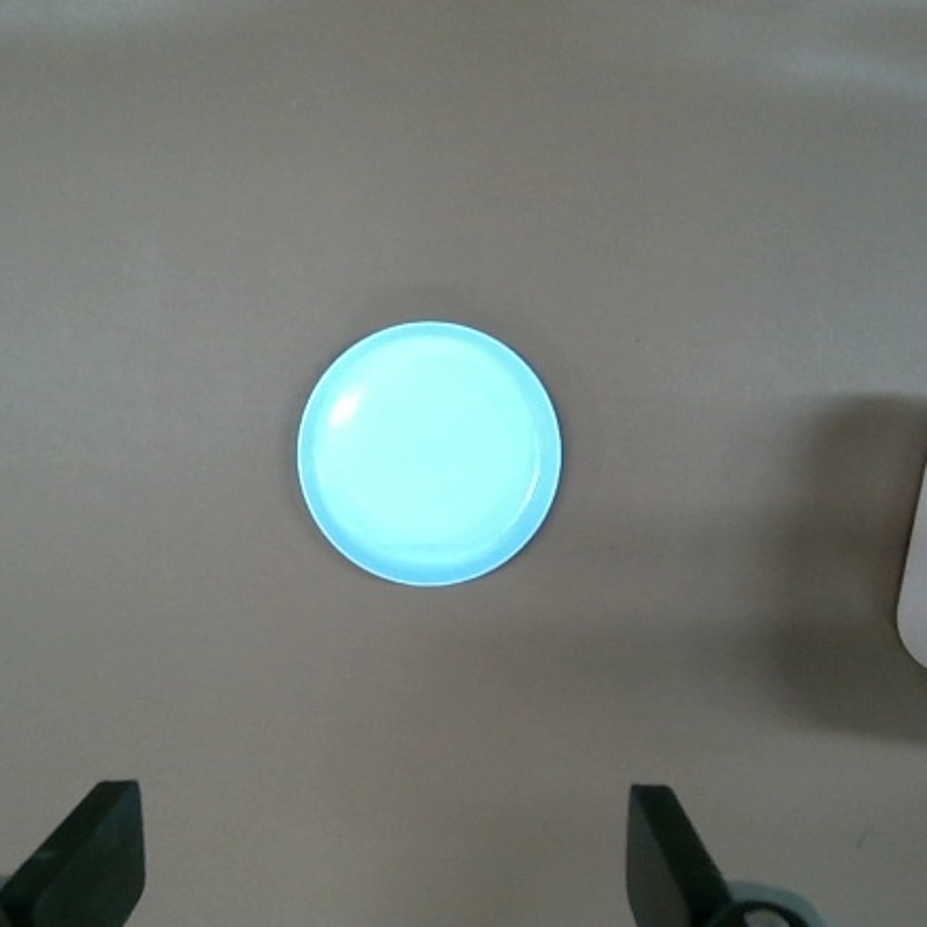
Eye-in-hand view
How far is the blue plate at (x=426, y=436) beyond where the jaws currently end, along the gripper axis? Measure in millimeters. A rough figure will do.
439
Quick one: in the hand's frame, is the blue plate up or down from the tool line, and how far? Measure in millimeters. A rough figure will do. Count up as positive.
83
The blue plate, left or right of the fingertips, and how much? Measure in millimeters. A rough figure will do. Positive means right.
2
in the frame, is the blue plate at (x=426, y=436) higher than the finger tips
yes
